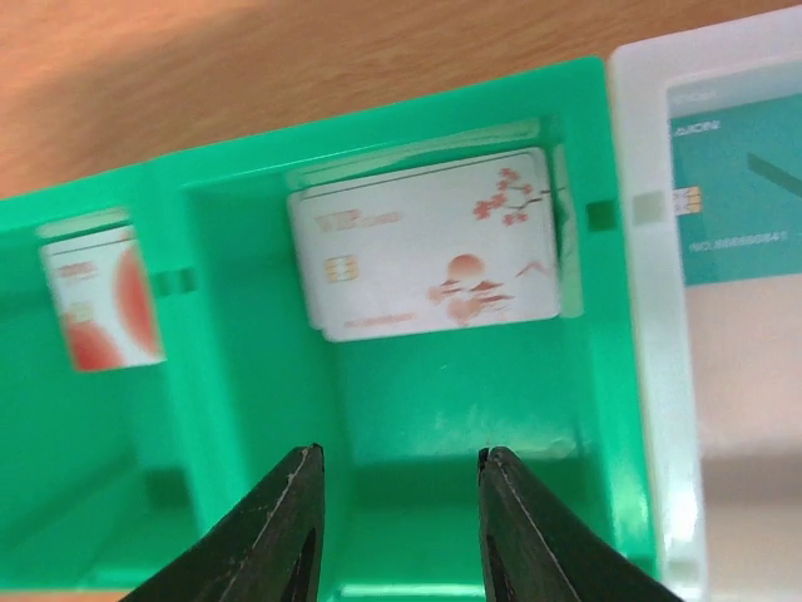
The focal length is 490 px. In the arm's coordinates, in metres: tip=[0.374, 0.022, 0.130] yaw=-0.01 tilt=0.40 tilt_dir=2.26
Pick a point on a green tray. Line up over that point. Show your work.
Green tray: at (123, 463)
Where the gripper would land: (473, 344)
Gap right in the image ≈ -0.172 m
Gap up in the image ≈ -0.070 m
Image right, in the arm's axes = (cos(yaw), sin(yaw)) = (cos(-0.01), sin(-0.01)) = (1.000, -0.010)
Image up, in the arm's axes = (-sin(yaw), cos(yaw)) = (0.010, 1.000)
Move = gap right · image right + gap up · image up = -0.172 · (1.000, -0.010) + (-0.070) · (0.010, 1.000) = (-0.173, -0.068) m
Target = tip + move = (0.374, 0.022) + (-0.173, -0.068) = (0.201, -0.046) m
Length of the move = √((-0.173)² + (-0.068)²) = 0.186 m
Lined up before the move (within 0.02 m)? 0.186 ≥ 0.02, so no
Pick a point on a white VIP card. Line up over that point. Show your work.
White VIP card: at (439, 247)
Where the gripper would land: (473, 344)
Gap right in the image ≈ -0.010 m
Gap up in the image ≈ 0.040 m
Image right, in the arm's axes = (cos(yaw), sin(yaw)) = (cos(-0.01), sin(-0.01)) = (1.000, -0.010)
Image up, in the arm's axes = (-sin(yaw), cos(yaw)) = (0.010, 1.000)
Move = gap right · image right + gap up · image up = -0.010 · (1.000, -0.010) + 0.040 · (0.010, 1.000) = (-0.010, 0.040) m
Target = tip + move = (0.374, 0.022) + (-0.010, 0.040) = (0.364, 0.062) m
Length of the move = √((-0.010)² + 0.040²) = 0.041 m
Lined up before the move (within 0.02 m)? 0.041 ≥ 0.02, so no
